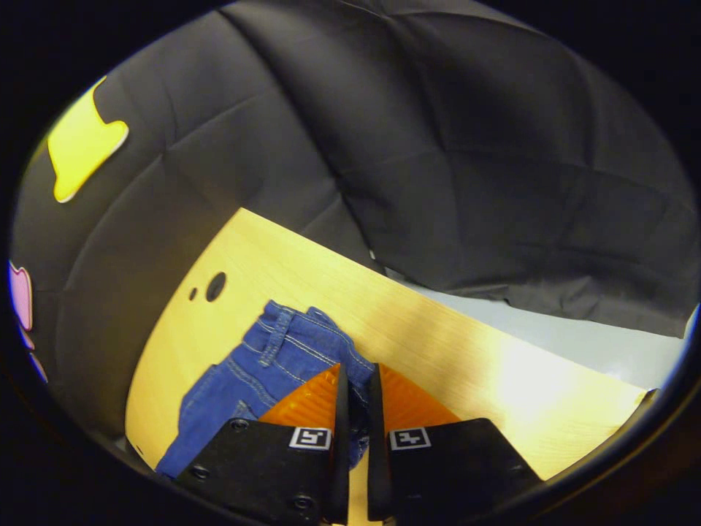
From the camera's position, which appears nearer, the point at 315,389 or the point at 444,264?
the point at 315,389

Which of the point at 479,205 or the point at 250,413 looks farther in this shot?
the point at 479,205

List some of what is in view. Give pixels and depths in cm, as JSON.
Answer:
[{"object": "blue jeans", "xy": [264, 365], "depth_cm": 16.7}, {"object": "yellow wooden table", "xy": [468, 357], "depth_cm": 12.2}]

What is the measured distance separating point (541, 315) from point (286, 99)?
107.6 centimetres

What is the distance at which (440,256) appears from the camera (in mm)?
627

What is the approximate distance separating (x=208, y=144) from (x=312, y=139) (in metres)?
0.240

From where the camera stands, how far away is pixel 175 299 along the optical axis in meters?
0.379

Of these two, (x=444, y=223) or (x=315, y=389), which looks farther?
(x=444, y=223)

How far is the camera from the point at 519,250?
1.517 feet

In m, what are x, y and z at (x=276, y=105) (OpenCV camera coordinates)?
(-0.158, -0.381, 0.373)

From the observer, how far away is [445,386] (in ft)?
0.390

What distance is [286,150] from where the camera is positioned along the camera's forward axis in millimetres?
452

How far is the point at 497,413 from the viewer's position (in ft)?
0.298

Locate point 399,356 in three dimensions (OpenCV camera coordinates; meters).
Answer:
(0.033, 0.072, 0.145)

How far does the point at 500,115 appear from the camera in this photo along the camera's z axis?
0.772 ft

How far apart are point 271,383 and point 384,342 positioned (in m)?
0.097

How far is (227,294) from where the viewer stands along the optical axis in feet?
0.972

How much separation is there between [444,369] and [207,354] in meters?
0.291
